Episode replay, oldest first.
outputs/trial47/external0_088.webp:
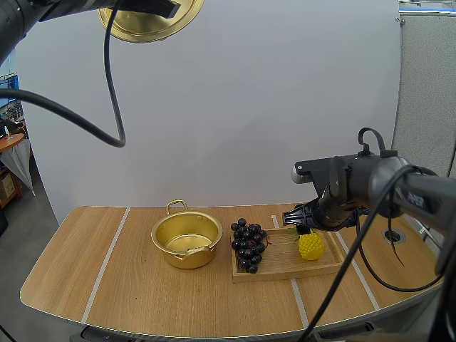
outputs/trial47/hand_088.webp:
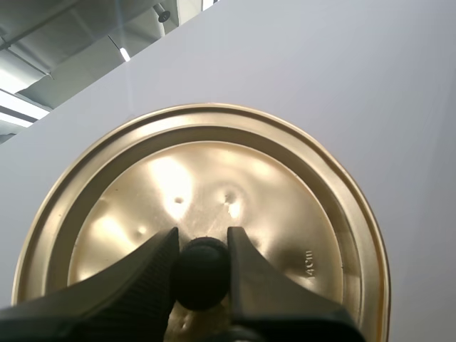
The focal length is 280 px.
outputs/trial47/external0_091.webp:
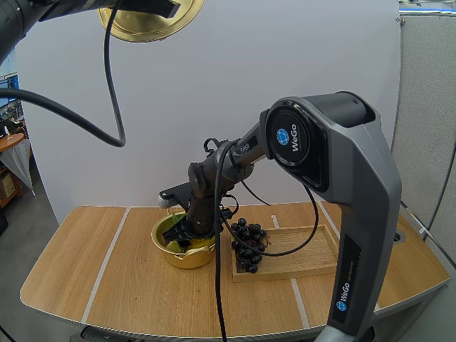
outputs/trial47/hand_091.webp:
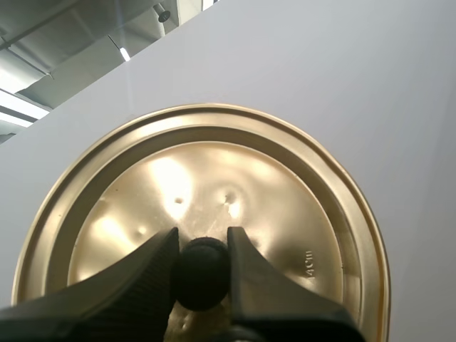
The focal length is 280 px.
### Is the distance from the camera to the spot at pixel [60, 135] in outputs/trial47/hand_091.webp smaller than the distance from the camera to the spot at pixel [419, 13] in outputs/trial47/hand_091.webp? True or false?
true

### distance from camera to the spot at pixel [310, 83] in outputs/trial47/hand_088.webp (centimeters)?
about 42.2 centimeters

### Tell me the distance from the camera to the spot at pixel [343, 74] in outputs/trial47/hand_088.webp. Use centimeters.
about 42.9 centimeters

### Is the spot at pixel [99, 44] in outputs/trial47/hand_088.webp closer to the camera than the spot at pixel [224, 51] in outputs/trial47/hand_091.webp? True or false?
false

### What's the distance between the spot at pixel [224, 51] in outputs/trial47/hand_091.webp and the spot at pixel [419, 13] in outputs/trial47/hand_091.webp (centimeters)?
about 33.3 centimeters

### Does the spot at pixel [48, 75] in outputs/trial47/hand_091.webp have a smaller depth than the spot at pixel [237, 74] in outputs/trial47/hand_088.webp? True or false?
false

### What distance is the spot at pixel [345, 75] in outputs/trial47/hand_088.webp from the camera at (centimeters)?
about 42.9 centimeters

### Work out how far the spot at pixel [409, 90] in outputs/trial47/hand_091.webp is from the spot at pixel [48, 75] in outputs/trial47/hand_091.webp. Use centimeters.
about 163.5 centimeters

